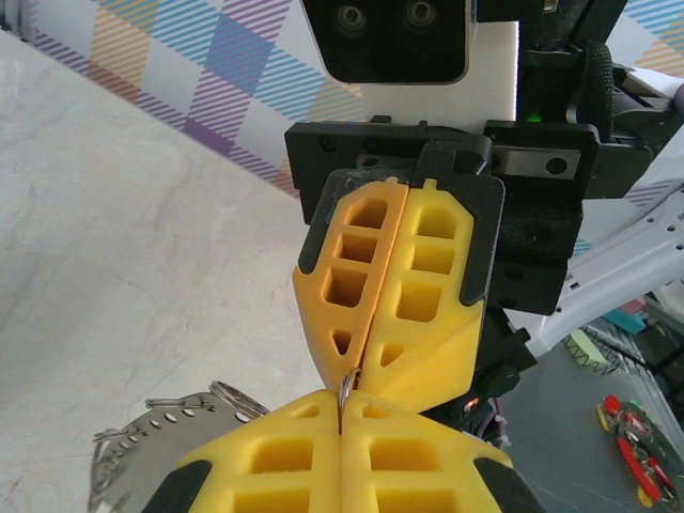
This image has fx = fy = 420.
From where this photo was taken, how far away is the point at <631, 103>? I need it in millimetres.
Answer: About 223 mm.
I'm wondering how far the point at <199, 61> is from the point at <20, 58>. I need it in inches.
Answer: About 9 in.
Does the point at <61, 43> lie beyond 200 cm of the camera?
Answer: No.
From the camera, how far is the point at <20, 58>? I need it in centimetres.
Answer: About 57 cm.
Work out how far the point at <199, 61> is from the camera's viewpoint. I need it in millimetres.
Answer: About 650 mm.
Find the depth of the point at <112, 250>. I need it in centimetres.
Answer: About 43 cm.
